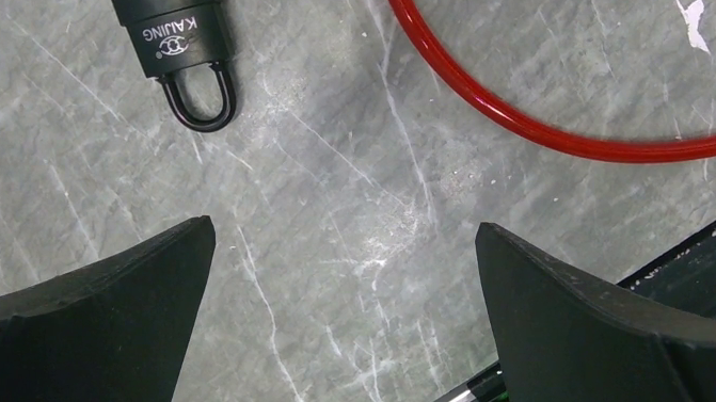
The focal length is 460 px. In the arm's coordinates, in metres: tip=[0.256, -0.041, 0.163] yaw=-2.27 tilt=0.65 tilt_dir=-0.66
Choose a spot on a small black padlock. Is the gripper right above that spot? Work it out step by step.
Small black padlock: at (170, 14)
Where the gripper would land: (361, 147)
Gap right in the image ≈ -0.105 m
Gap up in the image ≈ 0.079 m
Image right, in the arm's axes = (cos(yaw), sin(yaw)) = (cos(-2.27), sin(-2.27)) = (-0.644, -0.765)
Image up, in the arm's axes = (-sin(yaw), cos(yaw)) = (0.765, -0.644)
Move = gap right × image right + gap up × image up = -0.105 × (-0.644, -0.765) + 0.079 × (0.765, -0.644) = (0.128, 0.029) m
New position = tip + move = (0.256, -0.041) + (0.128, 0.029) = (0.384, -0.012) m
Distance to move = √(0.128² + 0.029²) = 0.131 m
Lined up (within 0.02 m)? 0.131 ≥ 0.02, so no
